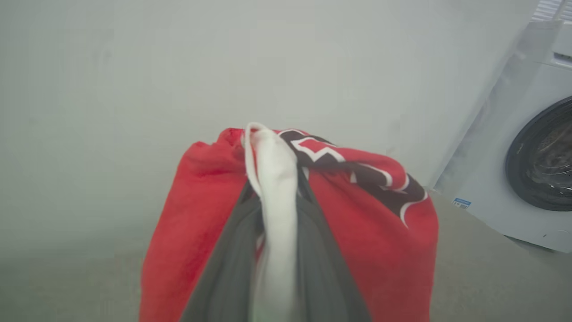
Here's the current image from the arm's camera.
**Between the point at <304, 47> and the point at <487, 128>, which is nearer the lens?**
The point at <304, 47>

**Give me the direct distance from the point at <304, 47> to the point at <515, 293>. Use cm.**
56.4 cm

**Guess how far the point at <177, 124> is from the lens. Use cm.**
38.2 cm

**What's the distance from my viewpoint to the point at <493, 175>? Use cm.**
85.6 cm

**Say the depth of the point at <515, 293>. Use cm.**
33.5 cm

**From where this photo was taken, how far away is the point at <470, 248>? Use cm.**
41.7 cm

**What's the camera depth reading for the point at <91, 191>? Use cm.**
37.5 cm

**how far the point at <91, 191> from the point at <487, 128>
Use cm.**
119.9 cm

